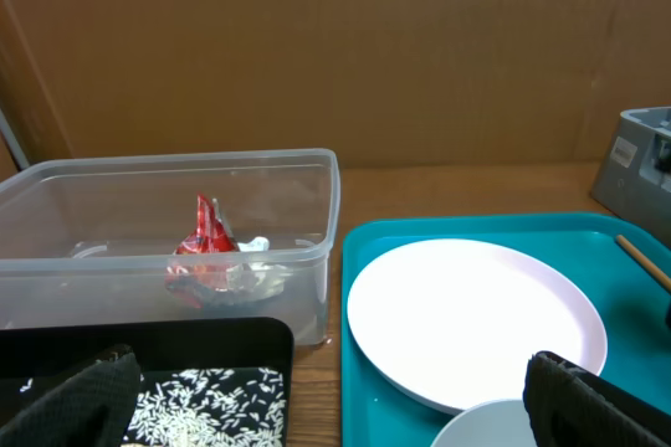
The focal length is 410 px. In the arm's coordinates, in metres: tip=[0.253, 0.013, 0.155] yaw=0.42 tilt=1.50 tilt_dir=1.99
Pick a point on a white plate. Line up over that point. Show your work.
White plate: pixel (461, 304)
Spot straight below the gripper: below the image
Gap right in the image ~ 0.102 m
Gap up in the image ~ 0.194 m
Image right, in the arm's axes = (cos(yaw), sin(yaw)) = (cos(0.42), sin(0.42)) = (0.913, 0.408)
Image up, in the arm's axes = (-sin(yaw), cos(yaw)) = (-0.408, 0.913)
Move = gap right * image right + gap up * image up = 0.102 * (0.913, 0.408) + 0.194 * (-0.408, 0.913) = (0.014, 0.219) m
Target = tip + move = (0.253, 0.013) + (0.014, 0.219) = (0.267, 0.232) m
Distance to move = sqrt(0.014**2 + 0.219**2) = 0.219 m
Lined up before moving (within 0.02 m)? 0.219 >= 0.02, so no
